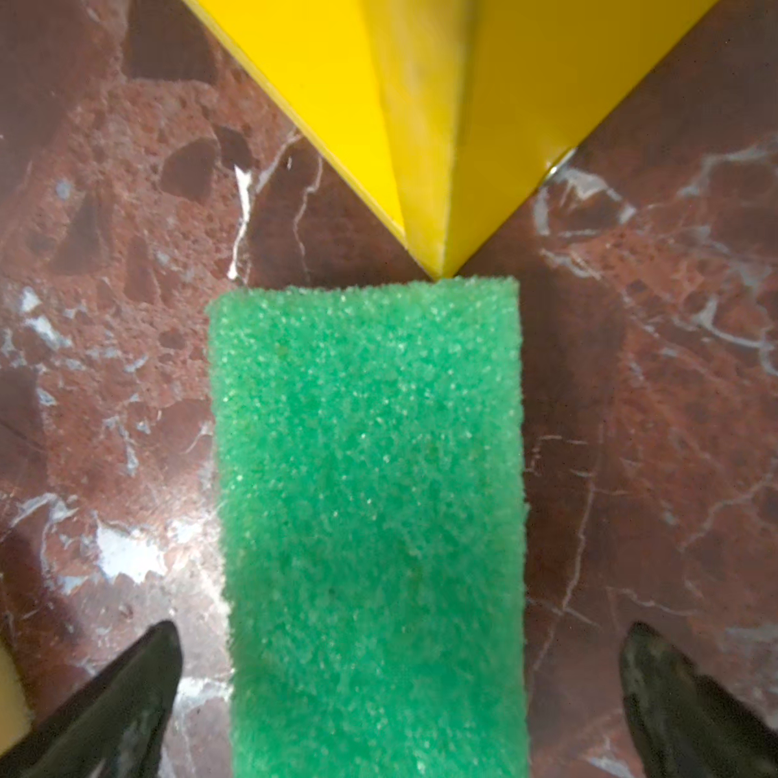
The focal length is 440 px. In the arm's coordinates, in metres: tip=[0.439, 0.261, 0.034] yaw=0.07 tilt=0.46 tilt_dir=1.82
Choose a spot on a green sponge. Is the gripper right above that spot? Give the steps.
Green sponge: pixel (368, 472)
Going straight down, the gripper lands at: (391, 637)
Gap right in the image: about -0.006 m
Gap up in the image: about 0.034 m
Image right, in the arm's axes = (cos(yaw), sin(yaw)) = (cos(0.07), sin(0.07)) = (0.998, 0.070)
Image up, in the arm's axes = (-sin(yaw), cos(yaw)) = (-0.070, 0.998)
Move = gap right * image right + gap up * image up = -0.006 * (0.998, 0.070) + 0.034 * (-0.070, 0.998) = (-0.008, 0.034) m
Goal = tip + move = (0.439, 0.261) + (-0.008, 0.034) = (0.431, 0.295) m
Distance to move = sqrt((-0.008)^2 + 0.034^2) = 0.035 m
Lined up (within 0.02 m)? 0.035 >= 0.02, so no
